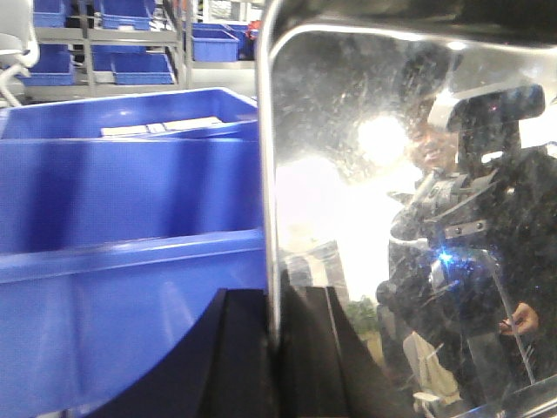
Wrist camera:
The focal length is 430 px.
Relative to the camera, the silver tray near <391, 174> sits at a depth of 17 cm.
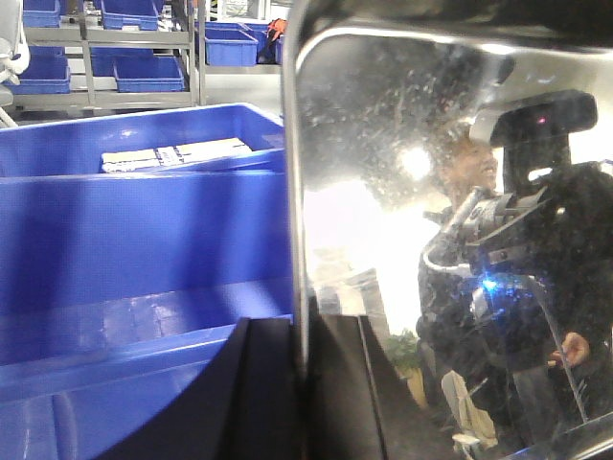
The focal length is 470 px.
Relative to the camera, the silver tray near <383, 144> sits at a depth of 15 cm.
